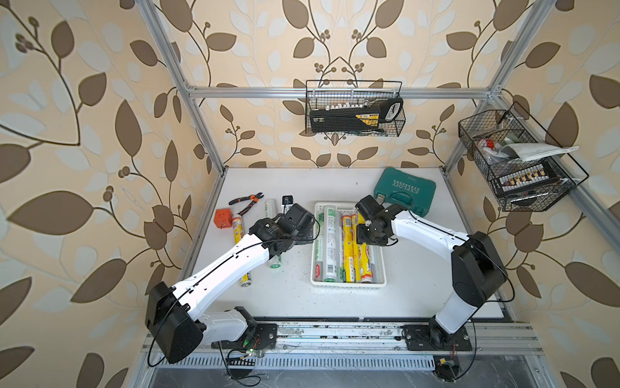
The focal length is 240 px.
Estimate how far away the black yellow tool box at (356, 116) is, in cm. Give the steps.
True size ≈ 9.5 cm
Edge pixels: (355, 102), (357, 130)
Apparent size = √((357 − 355)² + (130 − 102)²) = 28 px
Depth = focal length × true size ÷ apparent size = 240 × 9.5 ÷ 28 = 81.4 cm
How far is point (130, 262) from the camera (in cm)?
68.9
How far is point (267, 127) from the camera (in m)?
1.072
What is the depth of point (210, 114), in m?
1.023
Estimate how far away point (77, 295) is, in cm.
53.8
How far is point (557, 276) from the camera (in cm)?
69.4
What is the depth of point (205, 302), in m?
0.416
